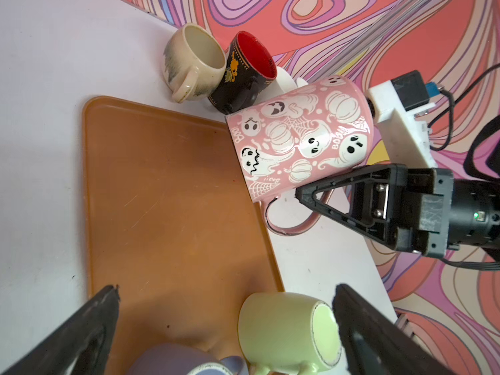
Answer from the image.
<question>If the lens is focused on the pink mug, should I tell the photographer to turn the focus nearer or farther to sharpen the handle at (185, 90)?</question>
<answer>farther</answer>
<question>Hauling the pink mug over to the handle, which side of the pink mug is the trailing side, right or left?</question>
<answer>right</answer>
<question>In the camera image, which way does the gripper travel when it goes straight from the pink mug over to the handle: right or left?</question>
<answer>left</answer>
